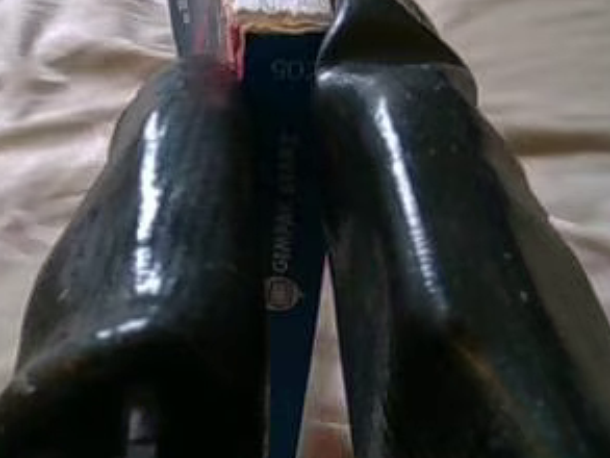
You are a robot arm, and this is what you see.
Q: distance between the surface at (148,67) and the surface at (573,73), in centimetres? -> 24.1cm
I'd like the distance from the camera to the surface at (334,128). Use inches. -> 2.9in
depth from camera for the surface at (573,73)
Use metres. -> 0.426m
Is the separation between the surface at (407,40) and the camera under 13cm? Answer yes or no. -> yes
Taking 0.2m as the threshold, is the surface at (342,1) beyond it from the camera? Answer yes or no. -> no
